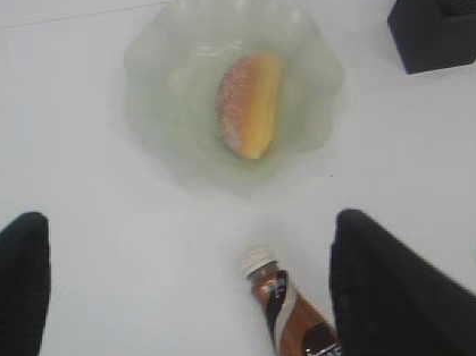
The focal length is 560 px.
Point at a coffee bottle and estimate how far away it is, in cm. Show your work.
Location: (308, 349)
Edge pixels: (270, 335), (320, 315)
Apparent span = √((320 − 270)² + (335 − 315)²) = 54 px
Actual span ≈ 4.4 cm
Distance from the camera = focal length × actual span / apparent span = 560 × 4.4 / 54 = 45.6 cm
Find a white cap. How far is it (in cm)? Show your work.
Location: (258, 257)
Edge pixels: (241, 266), (269, 251)
Apparent span = √((269 − 241)² + (266 − 251)²) = 32 px
Actual span ≈ 2.8 cm
Distance from the camera = focal length × actual span / apparent span = 560 × 2.8 / 32 = 49.0 cm
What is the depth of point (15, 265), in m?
0.098
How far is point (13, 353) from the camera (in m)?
0.099
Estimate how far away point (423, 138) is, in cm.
57.1
